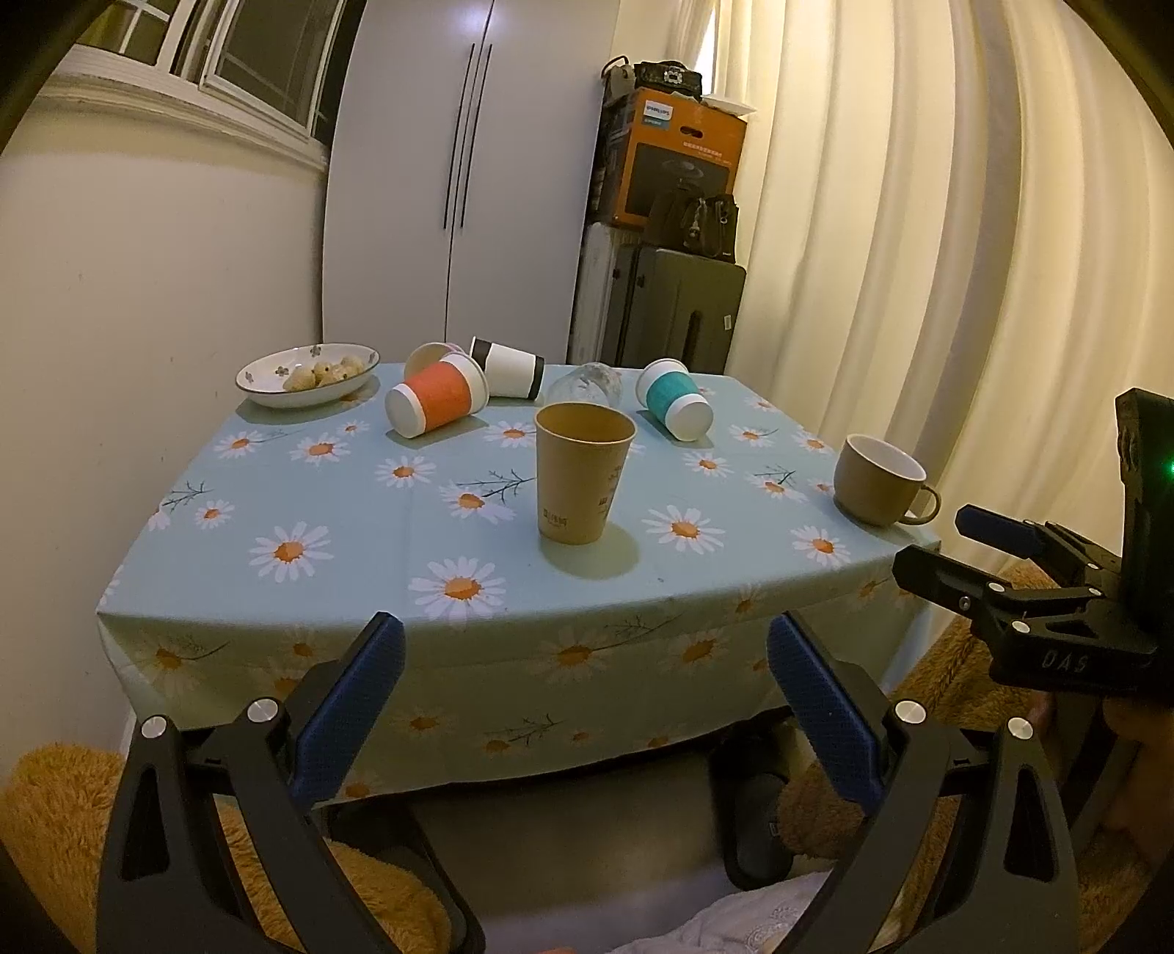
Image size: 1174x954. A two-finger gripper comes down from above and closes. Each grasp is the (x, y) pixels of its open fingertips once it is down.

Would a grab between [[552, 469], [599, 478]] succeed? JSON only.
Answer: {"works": false, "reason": "too_narrow"}

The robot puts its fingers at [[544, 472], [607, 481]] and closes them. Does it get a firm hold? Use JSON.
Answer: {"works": false, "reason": "too_narrow"}

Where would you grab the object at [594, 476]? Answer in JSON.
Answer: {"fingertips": [[514, 467], [638, 487]]}

